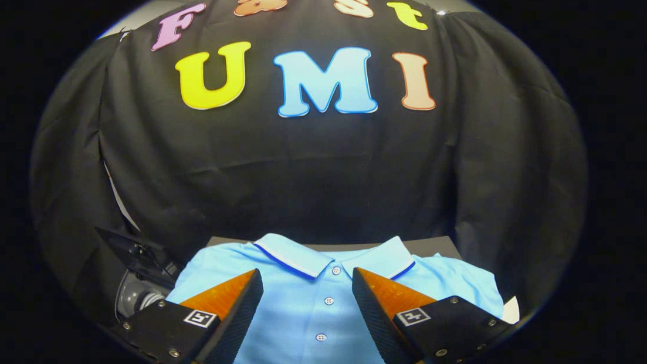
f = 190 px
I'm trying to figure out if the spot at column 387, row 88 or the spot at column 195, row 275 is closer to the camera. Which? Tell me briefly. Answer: I'd say the spot at column 195, row 275.
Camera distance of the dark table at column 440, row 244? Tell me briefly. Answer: 220 mm.
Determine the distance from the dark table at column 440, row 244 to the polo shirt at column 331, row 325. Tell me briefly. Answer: It's about 193 mm.
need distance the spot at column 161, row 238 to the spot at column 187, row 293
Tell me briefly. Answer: Best guess: 917 mm.
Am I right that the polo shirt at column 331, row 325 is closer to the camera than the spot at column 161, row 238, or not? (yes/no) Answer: Yes.
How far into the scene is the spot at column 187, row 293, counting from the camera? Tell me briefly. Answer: Roughly 131 mm.
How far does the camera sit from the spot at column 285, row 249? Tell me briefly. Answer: 193 mm from the camera.
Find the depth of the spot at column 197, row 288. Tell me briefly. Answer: It's about 142 mm away.
